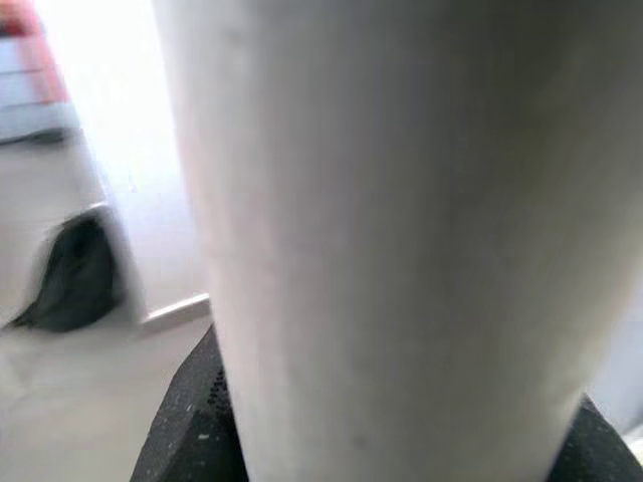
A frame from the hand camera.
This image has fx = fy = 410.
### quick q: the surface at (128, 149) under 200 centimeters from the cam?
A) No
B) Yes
B

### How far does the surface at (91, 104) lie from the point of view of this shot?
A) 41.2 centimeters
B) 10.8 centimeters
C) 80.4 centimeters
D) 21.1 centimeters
C

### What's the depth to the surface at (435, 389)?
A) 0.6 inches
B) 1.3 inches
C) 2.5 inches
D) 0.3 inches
C

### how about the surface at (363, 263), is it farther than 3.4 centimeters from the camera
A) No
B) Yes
B

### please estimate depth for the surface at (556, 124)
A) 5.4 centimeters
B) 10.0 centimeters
A

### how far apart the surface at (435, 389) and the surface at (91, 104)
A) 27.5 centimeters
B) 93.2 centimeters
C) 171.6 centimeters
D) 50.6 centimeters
B

